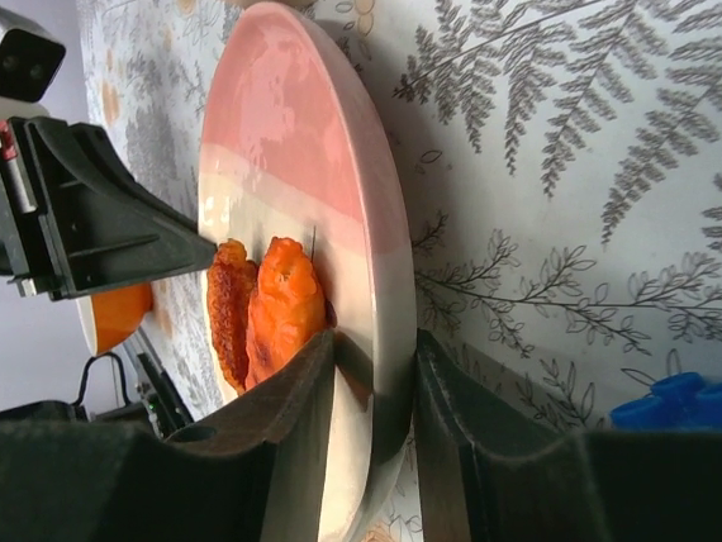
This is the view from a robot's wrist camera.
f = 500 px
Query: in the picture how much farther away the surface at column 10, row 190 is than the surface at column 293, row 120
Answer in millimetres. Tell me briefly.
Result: 84 millimeters more distance.
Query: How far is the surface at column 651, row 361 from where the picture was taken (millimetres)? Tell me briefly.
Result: About 106 millimeters from the camera.
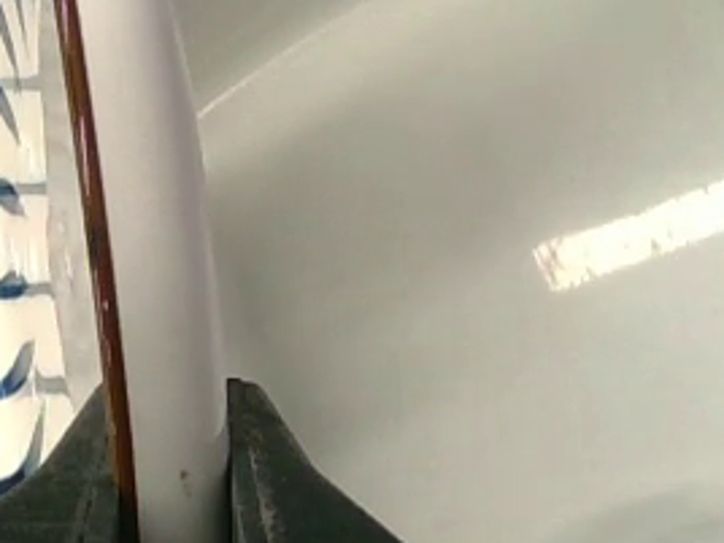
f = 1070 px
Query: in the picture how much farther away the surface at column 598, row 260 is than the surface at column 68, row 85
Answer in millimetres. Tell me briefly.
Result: 269 millimeters more distance.
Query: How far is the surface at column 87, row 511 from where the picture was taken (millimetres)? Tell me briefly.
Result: About 94 millimeters from the camera.
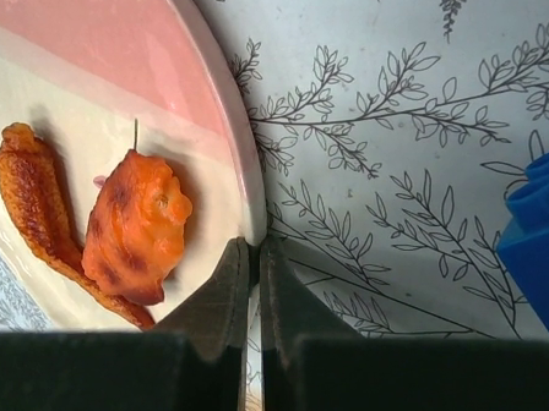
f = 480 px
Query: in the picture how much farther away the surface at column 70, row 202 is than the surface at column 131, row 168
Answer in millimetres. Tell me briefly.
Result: 61 millimeters more distance.
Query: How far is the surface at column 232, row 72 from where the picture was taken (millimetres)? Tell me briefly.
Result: About 138 millimeters from the camera.
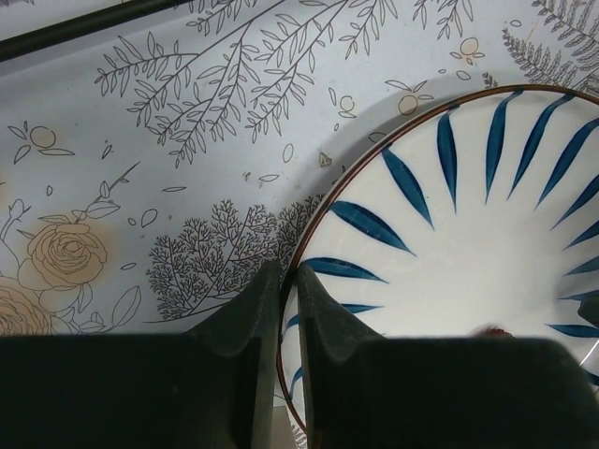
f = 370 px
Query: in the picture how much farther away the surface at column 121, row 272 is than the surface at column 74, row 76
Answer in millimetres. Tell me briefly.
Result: 24 millimeters more distance.
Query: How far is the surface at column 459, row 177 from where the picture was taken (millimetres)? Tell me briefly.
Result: About 157 millimeters from the camera.
